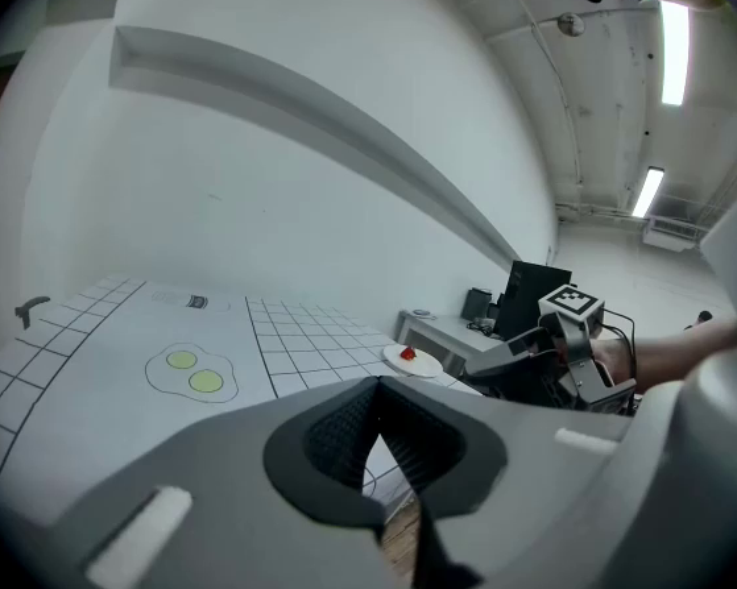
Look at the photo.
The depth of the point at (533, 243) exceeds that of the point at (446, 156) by 115.8 cm.
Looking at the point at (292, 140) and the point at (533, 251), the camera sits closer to the point at (292, 140).
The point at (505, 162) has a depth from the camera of 114.3 cm.
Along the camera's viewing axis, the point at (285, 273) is 70.4 cm out.
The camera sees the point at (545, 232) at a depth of 230.3 cm.
